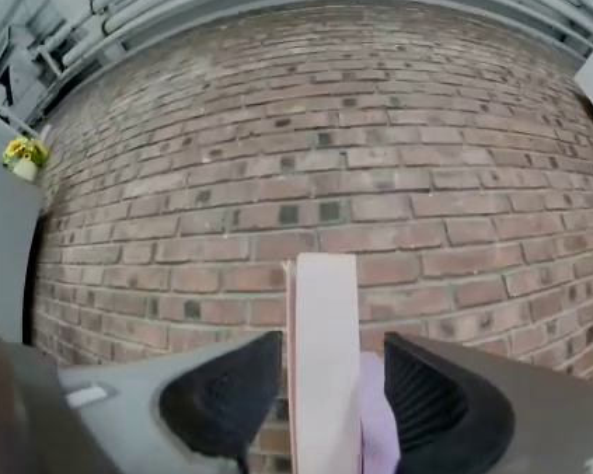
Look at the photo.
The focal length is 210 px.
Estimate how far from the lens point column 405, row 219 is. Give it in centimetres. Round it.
37 centimetres.
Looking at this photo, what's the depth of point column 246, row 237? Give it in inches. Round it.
16 inches.
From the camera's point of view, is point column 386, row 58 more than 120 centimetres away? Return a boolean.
False
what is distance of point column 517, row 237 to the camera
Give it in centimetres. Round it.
30 centimetres.
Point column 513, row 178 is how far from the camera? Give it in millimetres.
336 millimetres.
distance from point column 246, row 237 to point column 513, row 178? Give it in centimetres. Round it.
63 centimetres.
